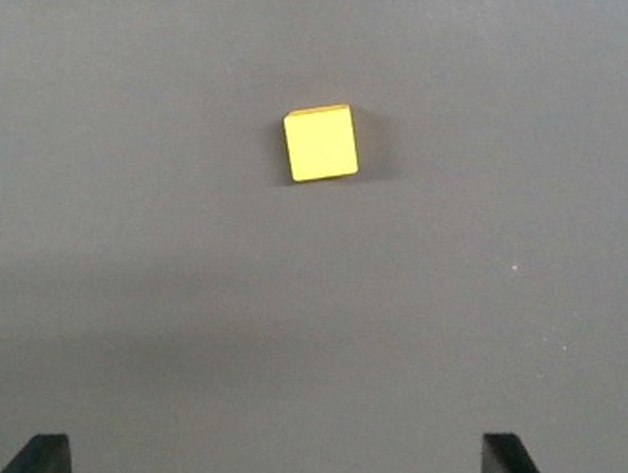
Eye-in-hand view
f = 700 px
### Q: distance between the point at (324, 290) and the block at (321, 144) in cm? A rough figure will do.
14 cm

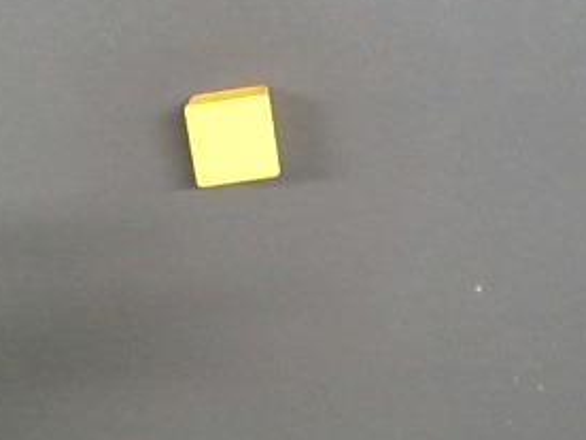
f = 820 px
### Q: distance between the point at (402, 15) and the yellow block at (232, 139) in cm? A rough figure will do.
14 cm

